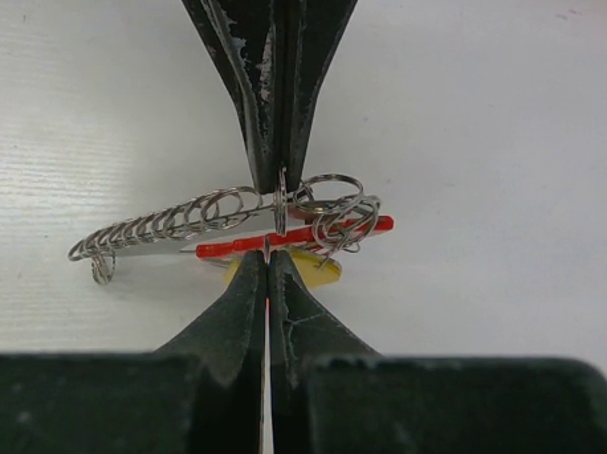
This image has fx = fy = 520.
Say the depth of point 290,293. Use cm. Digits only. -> 10.9
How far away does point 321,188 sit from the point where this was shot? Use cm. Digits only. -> 31.8
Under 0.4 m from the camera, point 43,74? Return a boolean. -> True
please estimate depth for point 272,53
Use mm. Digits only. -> 120
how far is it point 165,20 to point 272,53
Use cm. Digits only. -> 21.8
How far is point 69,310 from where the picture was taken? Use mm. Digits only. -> 261
